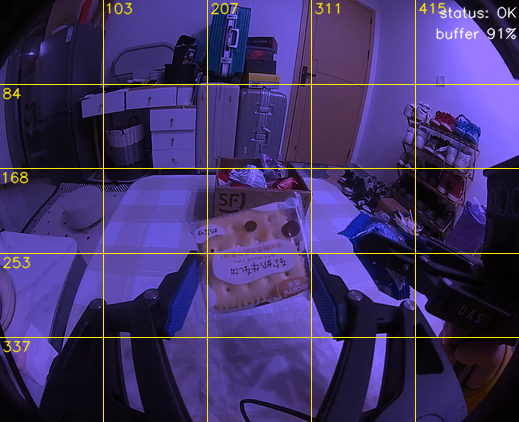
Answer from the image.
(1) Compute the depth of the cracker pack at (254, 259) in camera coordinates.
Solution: Roughly 4.3 inches
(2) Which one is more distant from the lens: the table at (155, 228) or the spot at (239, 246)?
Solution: The table at (155, 228)
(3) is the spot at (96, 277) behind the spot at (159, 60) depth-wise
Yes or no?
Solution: No
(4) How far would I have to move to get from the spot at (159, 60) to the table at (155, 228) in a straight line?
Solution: Roughly 76.7 inches
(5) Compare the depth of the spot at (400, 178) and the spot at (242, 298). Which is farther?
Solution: The spot at (400, 178)
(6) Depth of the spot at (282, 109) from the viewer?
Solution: Roughly 61.2 inches
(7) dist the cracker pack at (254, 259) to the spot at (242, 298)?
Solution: Roughly 0.9 inches
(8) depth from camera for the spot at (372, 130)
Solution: Roughly 103.2 inches
